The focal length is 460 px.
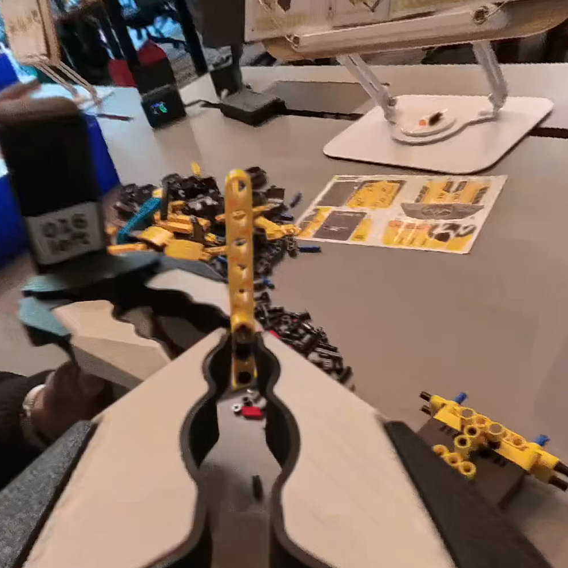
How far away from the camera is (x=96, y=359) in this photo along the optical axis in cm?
17.3

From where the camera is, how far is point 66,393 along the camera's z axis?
264mm

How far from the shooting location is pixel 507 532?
0.224 feet

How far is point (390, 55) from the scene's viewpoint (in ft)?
10.596

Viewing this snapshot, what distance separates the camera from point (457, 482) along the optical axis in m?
0.078

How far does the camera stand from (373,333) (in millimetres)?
380

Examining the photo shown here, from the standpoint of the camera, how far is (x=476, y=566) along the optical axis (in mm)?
62

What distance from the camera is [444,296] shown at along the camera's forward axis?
0.395m

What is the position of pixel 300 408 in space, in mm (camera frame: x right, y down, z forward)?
(3, 28, 97)

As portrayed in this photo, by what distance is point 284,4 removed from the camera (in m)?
0.569
